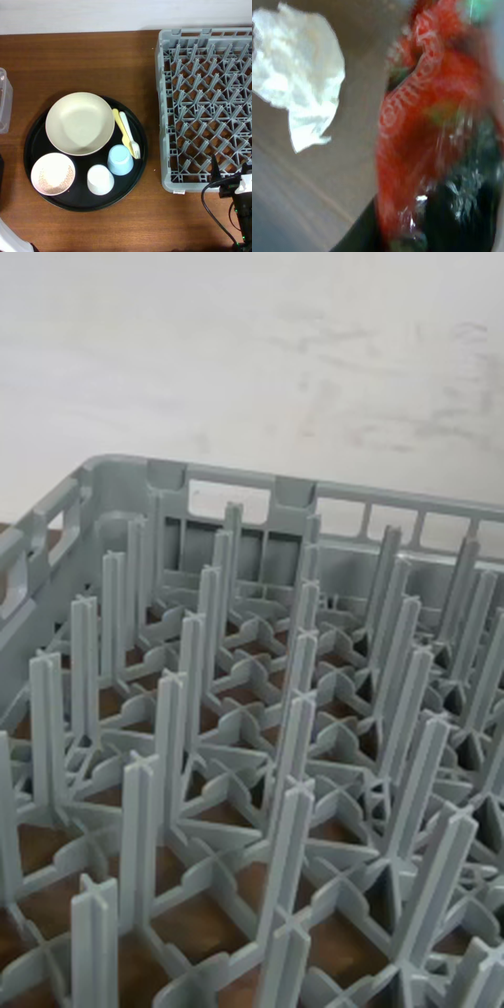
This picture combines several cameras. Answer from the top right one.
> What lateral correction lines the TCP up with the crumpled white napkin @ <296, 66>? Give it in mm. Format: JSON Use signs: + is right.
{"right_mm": -73}
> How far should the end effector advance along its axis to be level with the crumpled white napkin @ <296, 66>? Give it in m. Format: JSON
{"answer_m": 0.086}
